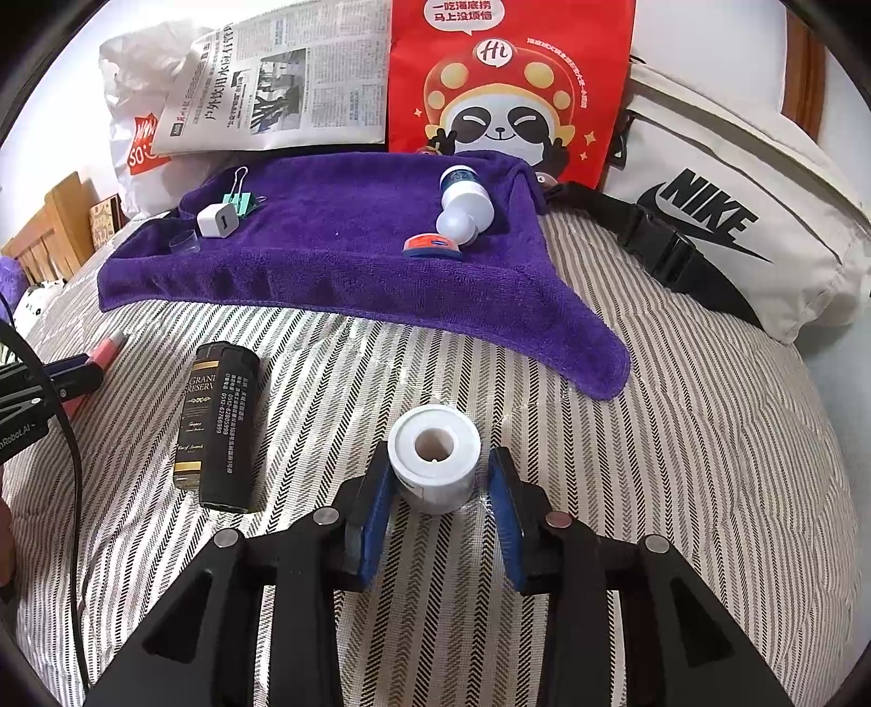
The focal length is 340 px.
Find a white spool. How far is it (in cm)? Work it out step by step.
Pixel: (434, 445)
Edges: (388, 449), (474, 467)
Span in pixels = sqrt((474 - 388)**2 + (467 - 449)**2) = 88 px
Physical span ~ 2.6 cm
Depth = focal length * physical span / span in pixels = 340 * 2.6 / 88 = 10.0 cm
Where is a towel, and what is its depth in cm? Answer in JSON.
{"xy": [333, 222], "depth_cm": 24.0}
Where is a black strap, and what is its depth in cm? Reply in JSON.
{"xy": [663, 251], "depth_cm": 21.6}
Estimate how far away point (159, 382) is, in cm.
13.9
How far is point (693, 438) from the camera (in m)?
0.136
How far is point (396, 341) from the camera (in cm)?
16.4
